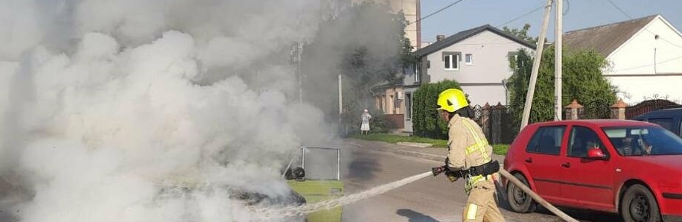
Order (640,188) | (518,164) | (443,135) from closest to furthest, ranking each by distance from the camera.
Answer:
(640,188)
(518,164)
(443,135)

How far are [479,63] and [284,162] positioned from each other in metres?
39.4

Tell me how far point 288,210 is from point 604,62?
23488 mm

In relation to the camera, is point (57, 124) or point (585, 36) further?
point (585, 36)

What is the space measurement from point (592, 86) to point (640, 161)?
1941 cm

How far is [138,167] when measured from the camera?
27.2 ft

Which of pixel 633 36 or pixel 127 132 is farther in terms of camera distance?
pixel 633 36

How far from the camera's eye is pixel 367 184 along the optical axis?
16676mm

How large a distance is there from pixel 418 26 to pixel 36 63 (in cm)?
1531

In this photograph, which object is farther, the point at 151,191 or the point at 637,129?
the point at 637,129

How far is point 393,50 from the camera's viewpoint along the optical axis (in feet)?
42.3

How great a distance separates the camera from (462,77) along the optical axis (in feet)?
157

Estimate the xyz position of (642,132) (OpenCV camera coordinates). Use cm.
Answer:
(369, 26, 1031)

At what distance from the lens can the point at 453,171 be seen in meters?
7.46

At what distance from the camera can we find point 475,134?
740 centimetres

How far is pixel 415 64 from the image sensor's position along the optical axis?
39.0 m

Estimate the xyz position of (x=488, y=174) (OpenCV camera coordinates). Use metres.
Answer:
(1.26, 0.54, 7.31)

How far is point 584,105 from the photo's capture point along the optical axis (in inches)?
1078

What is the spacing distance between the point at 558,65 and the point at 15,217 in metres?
14.8

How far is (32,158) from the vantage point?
843 centimetres

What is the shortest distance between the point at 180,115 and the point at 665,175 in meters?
5.06

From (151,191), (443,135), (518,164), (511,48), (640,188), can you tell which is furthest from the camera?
(511,48)

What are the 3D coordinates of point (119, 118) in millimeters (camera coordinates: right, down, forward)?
(-2080, 70, 8399)
